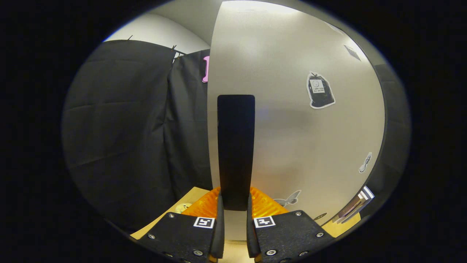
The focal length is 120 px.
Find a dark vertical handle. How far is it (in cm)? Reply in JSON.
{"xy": [235, 105], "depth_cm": 9.4}
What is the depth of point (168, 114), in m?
0.89
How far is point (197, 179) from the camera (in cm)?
96.6
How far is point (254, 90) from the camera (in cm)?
11.8
